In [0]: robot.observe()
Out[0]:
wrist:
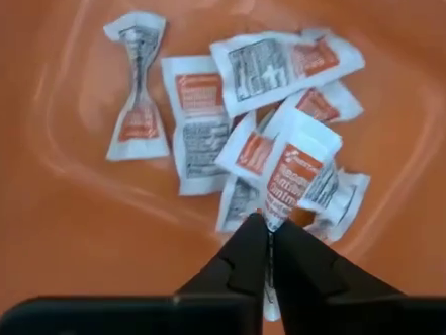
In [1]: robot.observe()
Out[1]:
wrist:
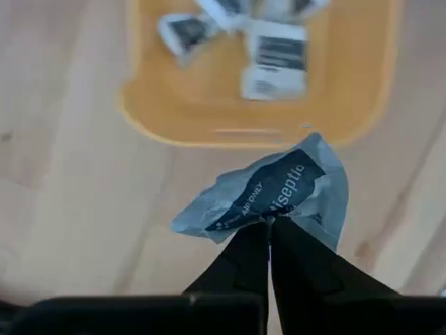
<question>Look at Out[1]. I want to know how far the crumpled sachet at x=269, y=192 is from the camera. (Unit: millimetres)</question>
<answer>about 101 mm</answer>
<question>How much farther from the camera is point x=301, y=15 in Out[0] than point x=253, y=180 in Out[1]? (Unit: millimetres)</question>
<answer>32 mm</answer>
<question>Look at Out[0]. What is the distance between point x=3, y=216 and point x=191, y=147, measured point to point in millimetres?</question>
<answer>about 75 mm</answer>
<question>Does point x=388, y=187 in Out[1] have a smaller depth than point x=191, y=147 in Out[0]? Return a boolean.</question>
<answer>false</answer>
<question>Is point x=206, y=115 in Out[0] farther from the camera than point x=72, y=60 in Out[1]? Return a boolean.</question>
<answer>false</answer>
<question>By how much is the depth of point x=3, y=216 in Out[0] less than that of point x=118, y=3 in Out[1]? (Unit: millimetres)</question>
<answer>105 mm</answer>
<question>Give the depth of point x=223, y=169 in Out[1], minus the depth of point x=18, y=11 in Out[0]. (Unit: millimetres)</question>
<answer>146 mm</answer>
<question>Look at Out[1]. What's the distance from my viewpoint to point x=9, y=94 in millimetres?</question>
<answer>about 240 mm</answer>
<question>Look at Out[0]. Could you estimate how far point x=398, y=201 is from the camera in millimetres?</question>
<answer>about 163 mm</answer>
